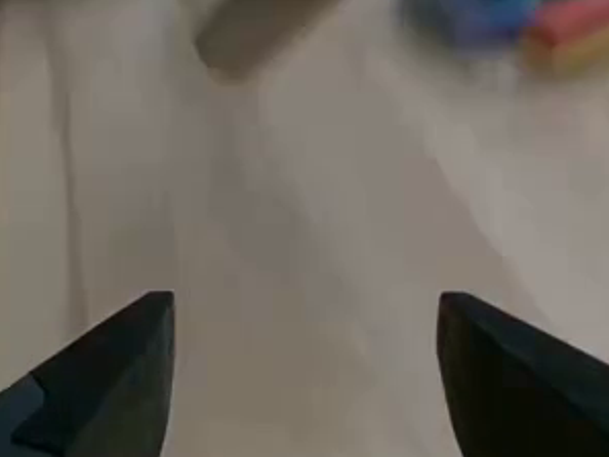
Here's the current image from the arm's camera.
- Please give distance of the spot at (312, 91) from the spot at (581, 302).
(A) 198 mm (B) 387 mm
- A
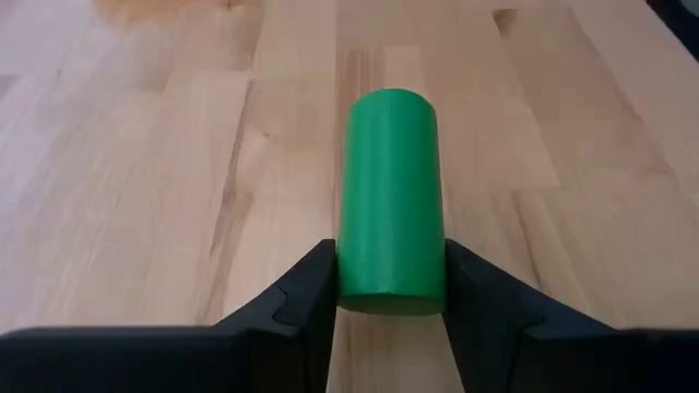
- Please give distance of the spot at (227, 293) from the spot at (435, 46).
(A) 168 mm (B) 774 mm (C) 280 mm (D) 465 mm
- A
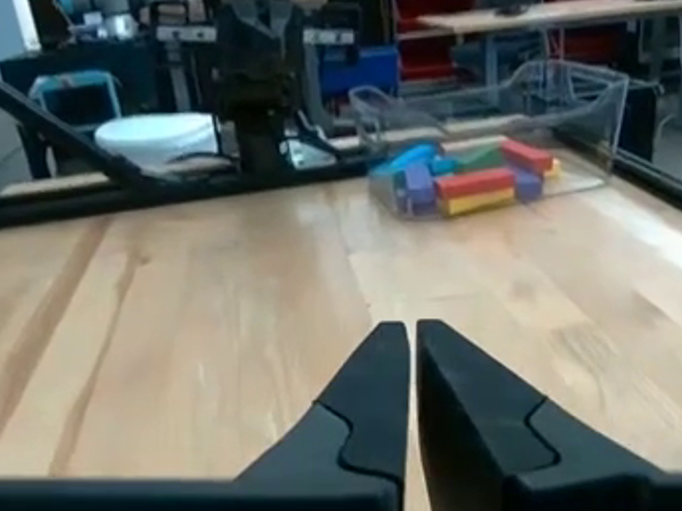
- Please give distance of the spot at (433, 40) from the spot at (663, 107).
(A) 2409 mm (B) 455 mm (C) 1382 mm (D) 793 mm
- C
